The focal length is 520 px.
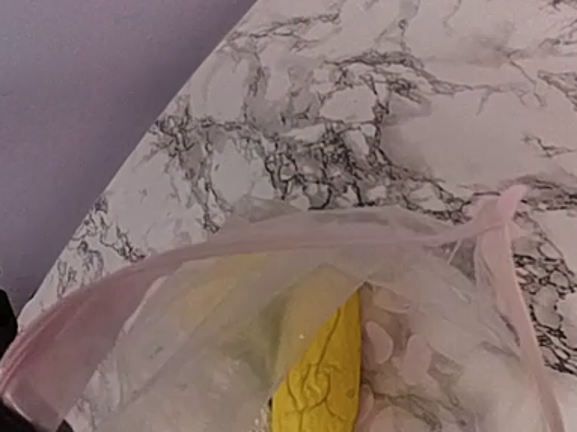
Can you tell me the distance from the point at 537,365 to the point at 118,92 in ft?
1.934

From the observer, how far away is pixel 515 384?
0.805 feet

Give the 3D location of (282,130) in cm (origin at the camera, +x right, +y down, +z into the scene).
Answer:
(-0.6, -7.6, 45.9)

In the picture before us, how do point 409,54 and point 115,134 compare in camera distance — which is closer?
point 409,54

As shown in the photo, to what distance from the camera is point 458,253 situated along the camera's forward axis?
30.1 cm

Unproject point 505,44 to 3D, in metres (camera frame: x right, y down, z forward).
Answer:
(0.162, -0.134, 0.358)

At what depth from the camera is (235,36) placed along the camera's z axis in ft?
1.967

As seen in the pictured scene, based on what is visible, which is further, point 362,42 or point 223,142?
point 223,142

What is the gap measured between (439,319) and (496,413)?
2.58 inches

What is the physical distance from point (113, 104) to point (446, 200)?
48.5cm

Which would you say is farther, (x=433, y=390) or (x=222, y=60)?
(x=222, y=60)

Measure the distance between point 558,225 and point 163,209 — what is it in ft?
1.210

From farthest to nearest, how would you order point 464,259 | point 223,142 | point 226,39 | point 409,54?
point 226,39 → point 223,142 → point 409,54 → point 464,259

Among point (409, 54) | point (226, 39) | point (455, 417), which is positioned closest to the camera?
point (455, 417)

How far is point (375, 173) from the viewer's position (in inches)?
14.66

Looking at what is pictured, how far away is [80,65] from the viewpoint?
60.7 centimetres

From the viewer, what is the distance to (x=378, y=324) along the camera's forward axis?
1.005ft

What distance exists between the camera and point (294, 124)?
1.488ft

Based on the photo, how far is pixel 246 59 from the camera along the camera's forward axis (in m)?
0.558

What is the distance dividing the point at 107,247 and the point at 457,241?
1.267 ft

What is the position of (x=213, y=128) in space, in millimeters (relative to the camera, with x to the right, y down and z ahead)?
(-77, -90, 528)

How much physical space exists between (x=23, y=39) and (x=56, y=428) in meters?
0.601

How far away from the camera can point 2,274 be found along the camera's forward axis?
64.5cm
